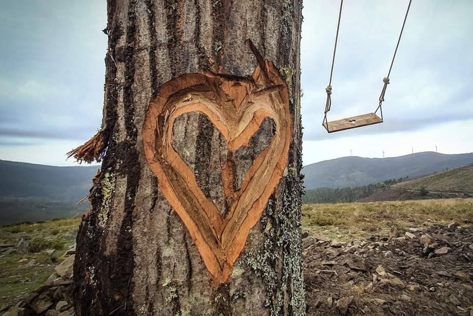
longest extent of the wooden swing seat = 0.5 m
